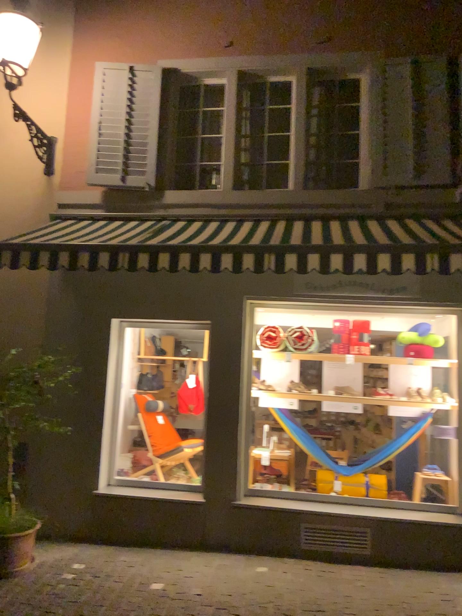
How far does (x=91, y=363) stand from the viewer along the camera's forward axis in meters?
4.98

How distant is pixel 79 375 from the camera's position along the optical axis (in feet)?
16.2

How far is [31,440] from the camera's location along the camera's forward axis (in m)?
4.62

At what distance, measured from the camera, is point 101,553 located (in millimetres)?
4559

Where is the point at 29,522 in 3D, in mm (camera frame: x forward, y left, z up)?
(4285, 1685, -1850)

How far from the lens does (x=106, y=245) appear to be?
13.8ft

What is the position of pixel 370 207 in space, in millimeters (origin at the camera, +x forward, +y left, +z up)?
(4762, -1308, 878)

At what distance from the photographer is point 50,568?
4.25 meters

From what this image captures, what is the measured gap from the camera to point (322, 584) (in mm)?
4031

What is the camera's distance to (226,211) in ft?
15.9

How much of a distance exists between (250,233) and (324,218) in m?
0.71

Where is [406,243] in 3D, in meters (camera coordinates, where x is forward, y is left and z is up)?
(3.88, -1.34, 0.44)

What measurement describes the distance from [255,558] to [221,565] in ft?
1.41

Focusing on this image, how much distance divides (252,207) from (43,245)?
1.97 m

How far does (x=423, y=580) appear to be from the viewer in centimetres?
430
